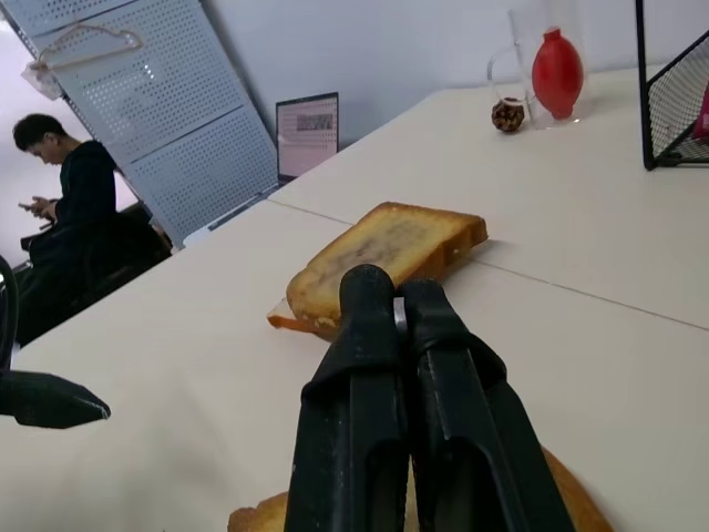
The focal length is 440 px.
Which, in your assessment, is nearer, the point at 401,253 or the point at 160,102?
the point at 401,253

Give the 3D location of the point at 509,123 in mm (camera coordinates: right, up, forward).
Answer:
(186, 166, 507)

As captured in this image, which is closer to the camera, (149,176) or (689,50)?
(689,50)

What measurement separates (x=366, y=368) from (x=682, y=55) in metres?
0.419

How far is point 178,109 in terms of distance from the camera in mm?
1388

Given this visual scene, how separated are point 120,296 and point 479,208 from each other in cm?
49.2

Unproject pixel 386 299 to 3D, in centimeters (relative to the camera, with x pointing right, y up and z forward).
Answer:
(0.7, -0.7, 8.7)

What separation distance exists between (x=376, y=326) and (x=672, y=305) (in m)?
0.231

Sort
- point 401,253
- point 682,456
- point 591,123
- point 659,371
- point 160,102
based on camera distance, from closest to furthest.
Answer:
1. point 682,456
2. point 659,371
3. point 401,253
4. point 591,123
5. point 160,102

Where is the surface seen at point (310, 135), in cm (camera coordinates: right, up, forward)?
(-9.8, 32.5, 109.0)

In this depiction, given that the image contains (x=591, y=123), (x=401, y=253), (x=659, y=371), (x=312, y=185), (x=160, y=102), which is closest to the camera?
(x=659, y=371)

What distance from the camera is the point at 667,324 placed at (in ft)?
0.734

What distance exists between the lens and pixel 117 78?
4.223ft

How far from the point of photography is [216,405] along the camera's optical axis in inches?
12.58

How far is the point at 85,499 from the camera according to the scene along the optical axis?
291mm

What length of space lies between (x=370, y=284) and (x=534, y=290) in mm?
224

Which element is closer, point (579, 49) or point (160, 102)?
point (579, 49)

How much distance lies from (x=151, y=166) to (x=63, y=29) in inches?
16.71

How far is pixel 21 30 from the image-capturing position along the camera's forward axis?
1.159 m

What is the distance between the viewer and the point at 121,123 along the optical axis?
1327 mm

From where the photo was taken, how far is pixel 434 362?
67 millimetres

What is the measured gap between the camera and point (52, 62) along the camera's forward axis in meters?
1.210

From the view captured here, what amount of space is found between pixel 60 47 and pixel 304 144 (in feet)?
2.508
